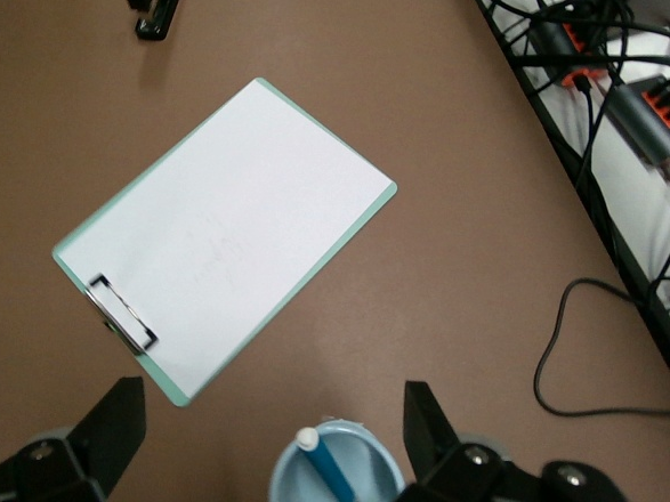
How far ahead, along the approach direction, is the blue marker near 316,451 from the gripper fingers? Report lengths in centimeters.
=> Approx. 11.8 cm
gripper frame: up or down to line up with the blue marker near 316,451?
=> Down
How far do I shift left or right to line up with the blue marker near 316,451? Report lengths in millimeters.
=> 18 mm right
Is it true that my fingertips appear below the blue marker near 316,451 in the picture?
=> No
